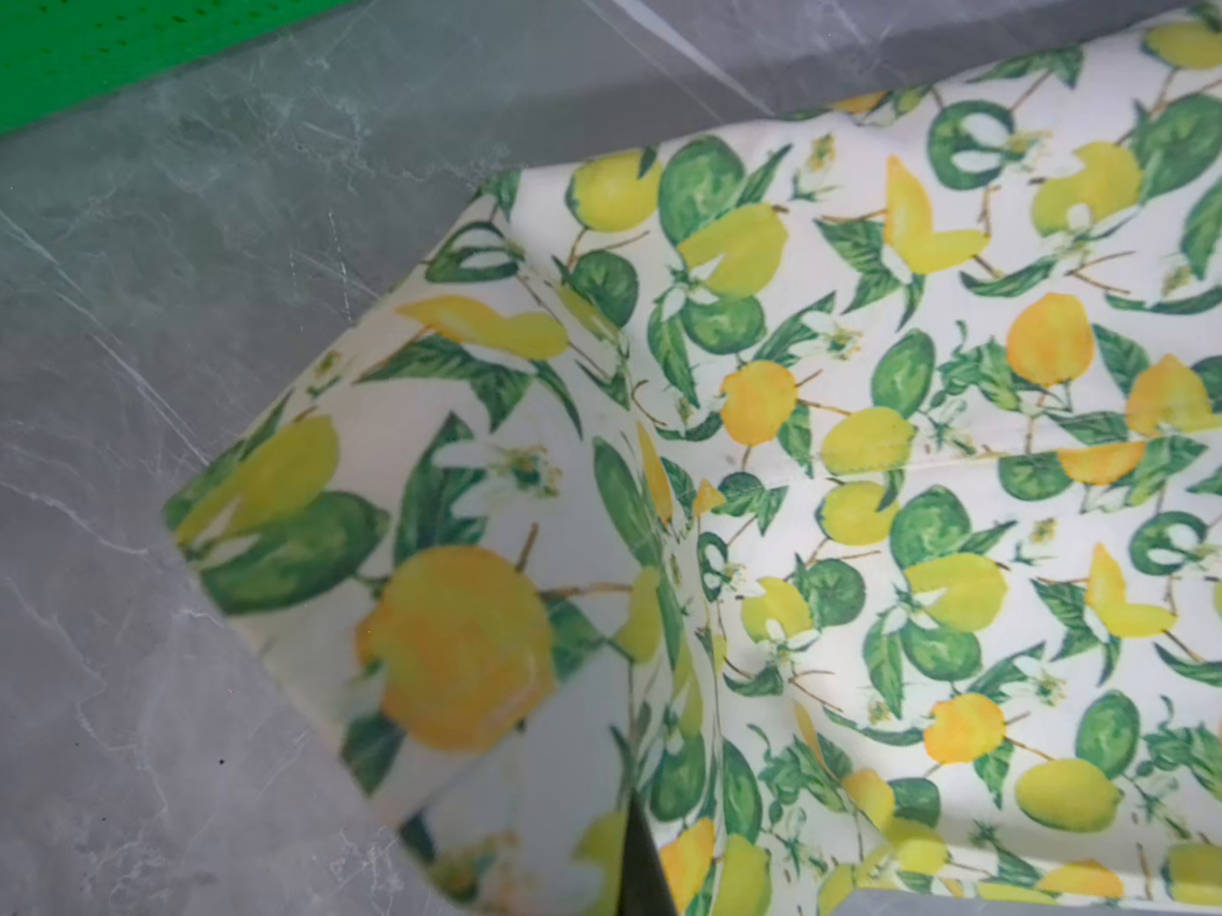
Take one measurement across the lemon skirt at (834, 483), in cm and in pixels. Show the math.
Physical size ≈ 20.0 cm
Edge pixels: (793, 116), (880, 888)
Size in the image = √((880 − 793)² + (888 − 116)²) = 777 px
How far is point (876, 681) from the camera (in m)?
0.177
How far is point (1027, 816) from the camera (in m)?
0.168
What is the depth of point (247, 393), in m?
0.227
